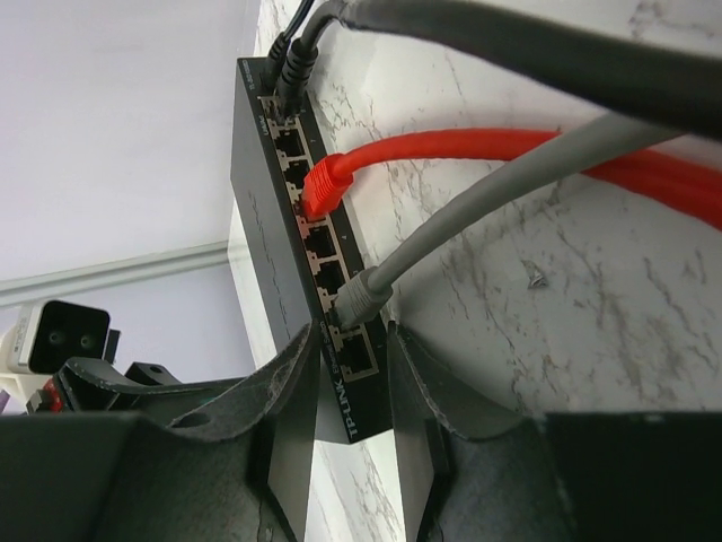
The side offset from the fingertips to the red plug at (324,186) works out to 9 mm to the left.
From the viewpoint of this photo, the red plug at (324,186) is 145 mm away.
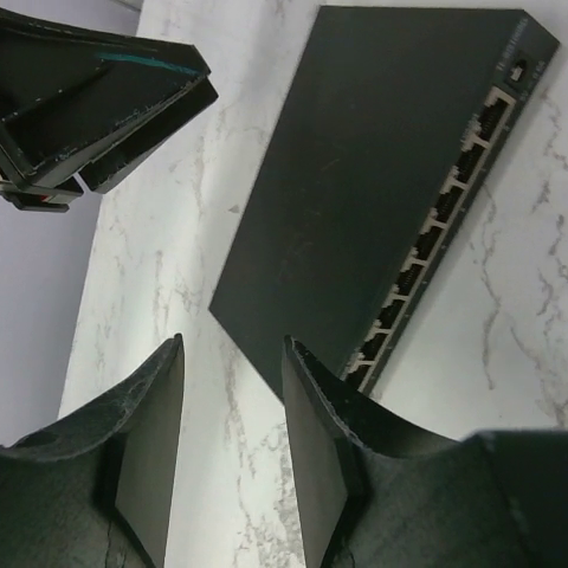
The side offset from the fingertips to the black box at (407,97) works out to 62 mm to the right.
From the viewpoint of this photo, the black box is 161 mm away.
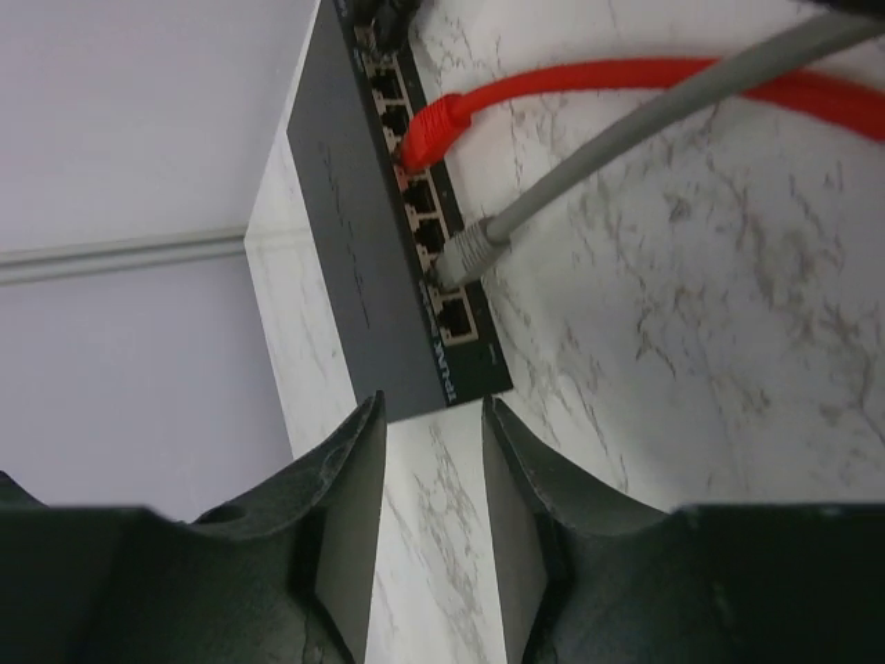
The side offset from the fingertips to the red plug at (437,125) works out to 2 mm to the right.
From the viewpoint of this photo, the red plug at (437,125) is 162 mm away.
